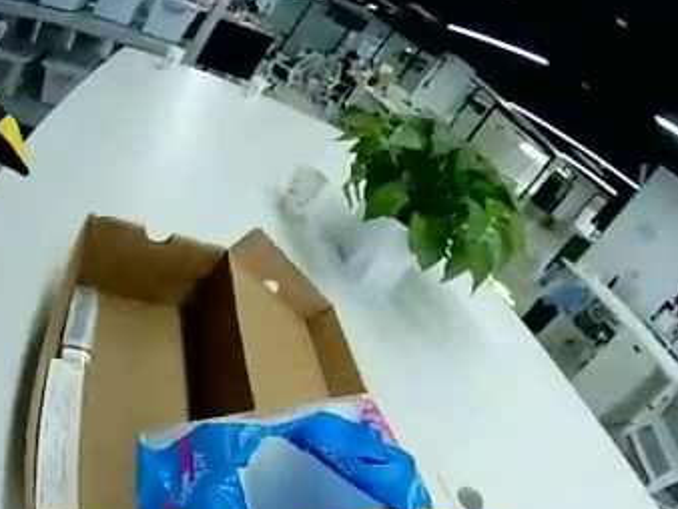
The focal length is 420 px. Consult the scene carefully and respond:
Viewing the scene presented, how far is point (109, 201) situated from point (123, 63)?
85.7cm

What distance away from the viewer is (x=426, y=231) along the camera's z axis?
2.068 ft

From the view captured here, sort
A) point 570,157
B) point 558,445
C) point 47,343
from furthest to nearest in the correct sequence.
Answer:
1. point 570,157
2. point 558,445
3. point 47,343

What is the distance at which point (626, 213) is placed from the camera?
184.14 inches

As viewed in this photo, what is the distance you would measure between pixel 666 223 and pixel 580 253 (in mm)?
1310

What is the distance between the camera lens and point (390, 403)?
0.50m

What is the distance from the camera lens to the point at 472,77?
5.85m

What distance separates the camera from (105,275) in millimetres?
386

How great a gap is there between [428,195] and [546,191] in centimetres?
565.0

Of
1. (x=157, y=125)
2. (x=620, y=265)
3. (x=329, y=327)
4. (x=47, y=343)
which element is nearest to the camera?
(x=47, y=343)

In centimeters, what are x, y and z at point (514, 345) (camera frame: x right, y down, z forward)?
(39.6, 20.4, 88.6)

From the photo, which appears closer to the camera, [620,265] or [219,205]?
[219,205]

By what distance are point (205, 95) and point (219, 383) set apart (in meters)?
1.13

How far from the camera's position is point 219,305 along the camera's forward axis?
0.39 m

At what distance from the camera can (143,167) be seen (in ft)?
2.17

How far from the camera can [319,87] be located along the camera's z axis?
6.07 metres

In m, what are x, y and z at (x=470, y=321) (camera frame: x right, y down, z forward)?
(0.279, 0.142, 0.863)

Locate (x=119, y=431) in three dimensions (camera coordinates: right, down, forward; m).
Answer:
(-0.183, 0.133, 0.288)

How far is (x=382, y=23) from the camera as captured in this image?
6098 mm

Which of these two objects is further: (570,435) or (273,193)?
(273,193)

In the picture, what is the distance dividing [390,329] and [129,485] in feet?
1.54

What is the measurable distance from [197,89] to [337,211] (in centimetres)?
70.5

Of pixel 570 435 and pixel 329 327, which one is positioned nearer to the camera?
pixel 329 327
